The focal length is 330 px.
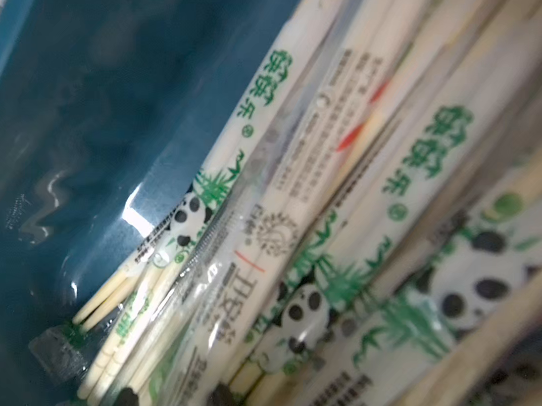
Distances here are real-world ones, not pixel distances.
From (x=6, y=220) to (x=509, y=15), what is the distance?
0.394 ft

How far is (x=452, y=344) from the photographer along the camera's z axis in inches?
2.95

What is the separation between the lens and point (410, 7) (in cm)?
7.8

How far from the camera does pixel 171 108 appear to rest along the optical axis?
0.105m

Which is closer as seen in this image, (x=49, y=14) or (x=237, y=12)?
(x=49, y=14)

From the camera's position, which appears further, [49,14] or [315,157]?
[315,157]

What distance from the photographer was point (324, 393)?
0.080 m

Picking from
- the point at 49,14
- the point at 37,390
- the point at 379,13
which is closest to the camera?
the point at 49,14

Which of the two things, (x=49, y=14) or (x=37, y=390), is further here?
(x=37, y=390)

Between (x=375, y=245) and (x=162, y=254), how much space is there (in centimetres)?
6.1

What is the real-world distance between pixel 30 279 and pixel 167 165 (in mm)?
62

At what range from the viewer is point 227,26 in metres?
0.099

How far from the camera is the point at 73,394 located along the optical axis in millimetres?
107

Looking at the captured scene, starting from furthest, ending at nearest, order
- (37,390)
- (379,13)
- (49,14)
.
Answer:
(37,390) → (379,13) → (49,14)

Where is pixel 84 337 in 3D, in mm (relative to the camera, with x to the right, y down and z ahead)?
(-71, 49, 113)

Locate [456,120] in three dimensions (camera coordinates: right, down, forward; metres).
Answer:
(0.035, -0.015, 0.079)

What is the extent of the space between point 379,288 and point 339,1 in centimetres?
6.2

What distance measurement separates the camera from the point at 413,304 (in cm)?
7.6

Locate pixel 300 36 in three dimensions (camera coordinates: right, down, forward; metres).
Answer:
(0.006, -0.039, 0.091)

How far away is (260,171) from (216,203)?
0.061 feet

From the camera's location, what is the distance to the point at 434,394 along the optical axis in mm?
77

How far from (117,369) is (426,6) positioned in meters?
0.122

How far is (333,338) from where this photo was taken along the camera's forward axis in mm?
81
